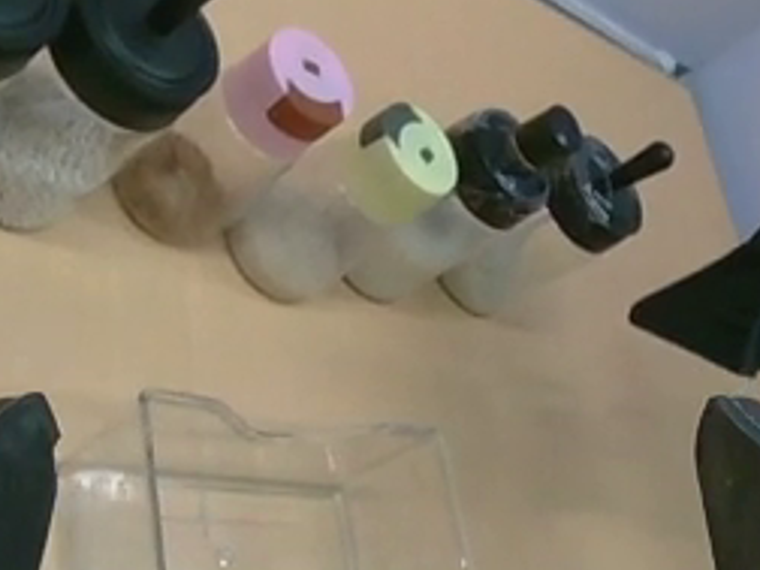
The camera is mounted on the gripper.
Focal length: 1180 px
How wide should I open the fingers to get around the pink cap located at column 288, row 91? 5.3cm
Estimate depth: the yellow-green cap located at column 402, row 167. 51.6cm
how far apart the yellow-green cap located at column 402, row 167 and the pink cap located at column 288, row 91 6.4cm
